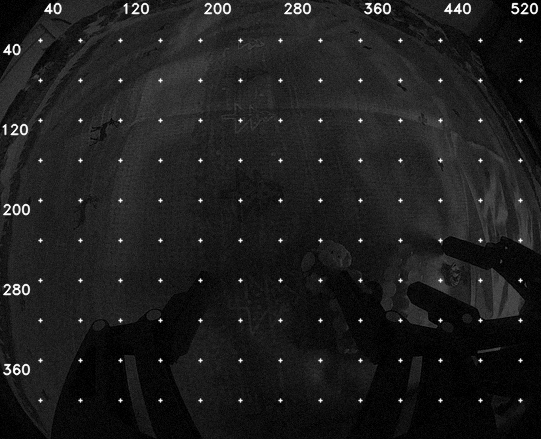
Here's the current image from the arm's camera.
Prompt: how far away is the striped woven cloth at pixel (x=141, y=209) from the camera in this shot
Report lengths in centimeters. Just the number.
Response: 12.0

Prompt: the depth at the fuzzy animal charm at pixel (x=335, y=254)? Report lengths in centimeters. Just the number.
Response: 12.1

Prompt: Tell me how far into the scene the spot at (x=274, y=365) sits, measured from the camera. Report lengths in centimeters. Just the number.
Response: 10.4

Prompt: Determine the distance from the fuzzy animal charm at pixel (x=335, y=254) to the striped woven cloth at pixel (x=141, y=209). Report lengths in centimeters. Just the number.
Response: 13.0

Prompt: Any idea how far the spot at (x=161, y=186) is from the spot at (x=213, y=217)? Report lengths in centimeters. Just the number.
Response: 4.6

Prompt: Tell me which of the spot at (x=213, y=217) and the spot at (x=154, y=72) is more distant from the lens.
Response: spot at (x=154, y=72)

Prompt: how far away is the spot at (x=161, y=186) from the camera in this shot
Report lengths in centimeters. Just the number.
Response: 12.6

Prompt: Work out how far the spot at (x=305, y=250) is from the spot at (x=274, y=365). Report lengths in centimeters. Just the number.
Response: 7.5

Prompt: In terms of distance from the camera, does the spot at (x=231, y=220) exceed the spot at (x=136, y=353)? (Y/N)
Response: Y

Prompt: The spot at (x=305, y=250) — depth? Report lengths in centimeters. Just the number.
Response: 12.7

